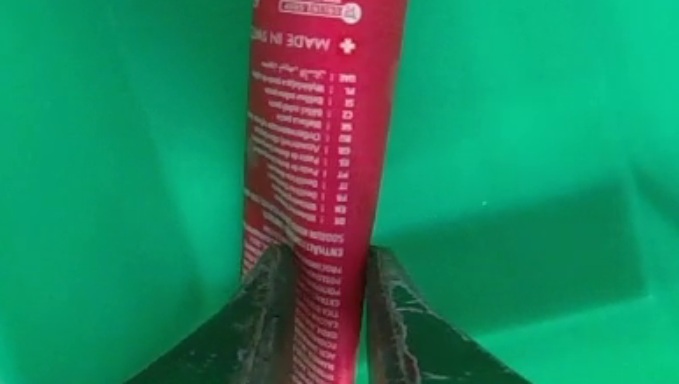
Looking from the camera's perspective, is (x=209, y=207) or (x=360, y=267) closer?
(x=360, y=267)

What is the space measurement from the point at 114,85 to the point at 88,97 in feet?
0.041

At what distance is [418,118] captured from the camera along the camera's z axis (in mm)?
161

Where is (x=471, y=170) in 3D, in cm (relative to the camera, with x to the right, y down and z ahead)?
(2.9, -0.5, 16.4)

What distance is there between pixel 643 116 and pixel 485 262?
47 mm

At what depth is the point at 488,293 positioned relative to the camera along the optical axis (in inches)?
6.74

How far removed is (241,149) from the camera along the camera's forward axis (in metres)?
0.165

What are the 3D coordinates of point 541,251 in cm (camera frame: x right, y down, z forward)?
(4.5, 1.3, 16.7)

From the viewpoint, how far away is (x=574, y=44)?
0.502 ft

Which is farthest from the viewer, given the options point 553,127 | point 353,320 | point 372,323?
point 553,127

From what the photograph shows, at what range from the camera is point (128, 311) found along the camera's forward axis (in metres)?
0.138

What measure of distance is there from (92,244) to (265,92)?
0.133 ft

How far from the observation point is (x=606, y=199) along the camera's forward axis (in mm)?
162

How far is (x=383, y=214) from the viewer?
0.168m

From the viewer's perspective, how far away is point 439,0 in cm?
15.4

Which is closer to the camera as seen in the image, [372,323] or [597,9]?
[372,323]

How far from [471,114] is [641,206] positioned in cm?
4.1

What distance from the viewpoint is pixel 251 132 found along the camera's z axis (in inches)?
5.44

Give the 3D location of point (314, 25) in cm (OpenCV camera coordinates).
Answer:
(-0.4, -2.8, 12.6)

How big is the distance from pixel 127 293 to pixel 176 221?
1.21 inches

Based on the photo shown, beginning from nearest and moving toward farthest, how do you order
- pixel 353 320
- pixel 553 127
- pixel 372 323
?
pixel 372 323, pixel 353 320, pixel 553 127

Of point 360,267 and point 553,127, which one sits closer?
point 360,267
